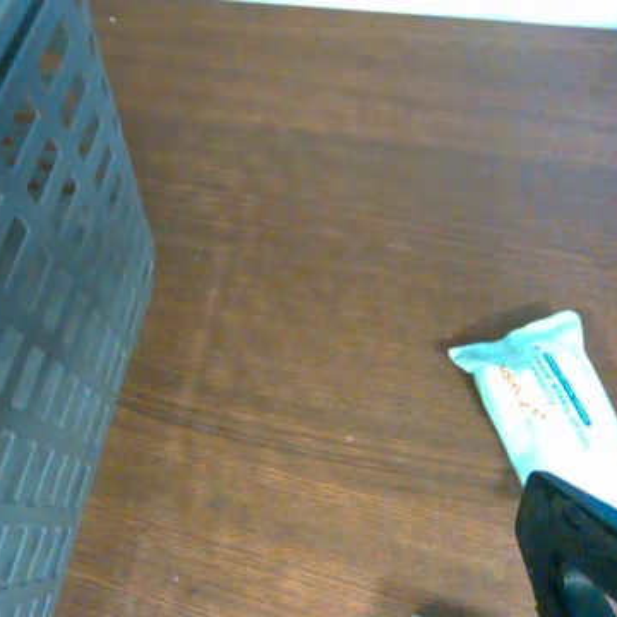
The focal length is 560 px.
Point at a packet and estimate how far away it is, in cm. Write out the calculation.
Location: (545, 400)
Endpoints: (509, 458), (607, 399)
Apparent span = √((607 − 509)² + (458 − 399)²) = 114 px
True span ≈ 6.7 cm
Depth = focal length × true span / apparent span = 560 × 6.7 / 114 = 32.9 cm
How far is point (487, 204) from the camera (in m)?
0.431
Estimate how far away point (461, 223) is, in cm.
42.8
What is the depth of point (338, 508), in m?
0.357
